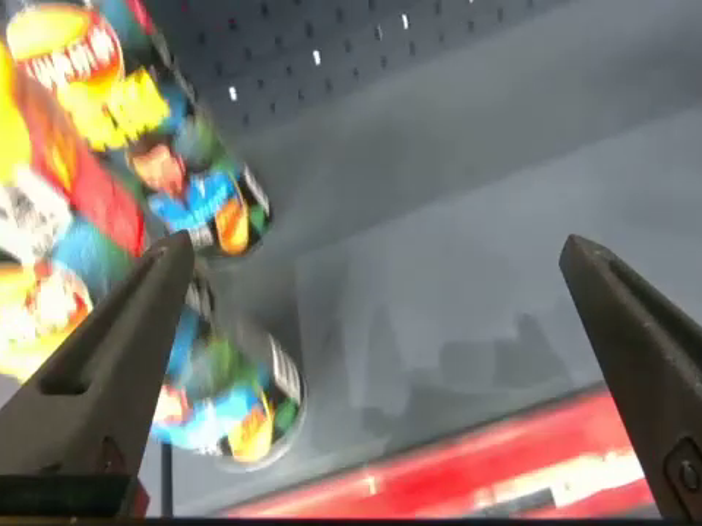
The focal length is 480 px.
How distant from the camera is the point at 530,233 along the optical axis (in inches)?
11.01

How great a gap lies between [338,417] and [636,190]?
0.211 metres

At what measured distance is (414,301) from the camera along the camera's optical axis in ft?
0.899

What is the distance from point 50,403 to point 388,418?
18.6 cm

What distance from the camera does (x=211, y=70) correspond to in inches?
14.34

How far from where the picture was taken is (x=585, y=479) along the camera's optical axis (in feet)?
0.718

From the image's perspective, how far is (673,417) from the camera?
0.082 meters

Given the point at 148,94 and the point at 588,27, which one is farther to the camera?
the point at 588,27

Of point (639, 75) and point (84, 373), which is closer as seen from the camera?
point (84, 373)

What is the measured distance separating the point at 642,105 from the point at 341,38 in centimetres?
21.5

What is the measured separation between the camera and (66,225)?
0.414ft

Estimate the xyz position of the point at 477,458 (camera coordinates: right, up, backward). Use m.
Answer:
(0.059, -0.091, -0.221)

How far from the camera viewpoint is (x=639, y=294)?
0.099 metres

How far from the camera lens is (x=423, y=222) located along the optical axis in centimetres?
30.6

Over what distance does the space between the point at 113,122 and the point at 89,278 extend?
14.1 centimetres

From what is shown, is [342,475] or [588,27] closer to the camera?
[342,475]

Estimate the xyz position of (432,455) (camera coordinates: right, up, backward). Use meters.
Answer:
(0.038, -0.091, -0.225)
